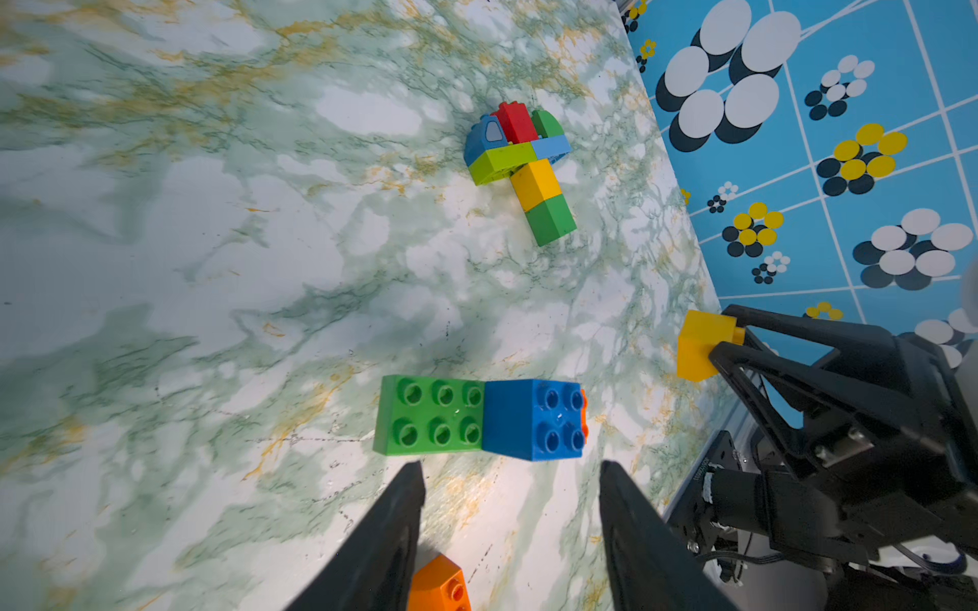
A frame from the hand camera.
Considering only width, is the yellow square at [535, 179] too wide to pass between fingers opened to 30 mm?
Yes.
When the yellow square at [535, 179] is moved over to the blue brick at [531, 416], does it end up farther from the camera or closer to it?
Closer.
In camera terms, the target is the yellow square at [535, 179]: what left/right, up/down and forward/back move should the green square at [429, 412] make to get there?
Right by 65 mm, up by 155 mm and forward by 181 mm.
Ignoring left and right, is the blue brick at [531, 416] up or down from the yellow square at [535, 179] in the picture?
Down.
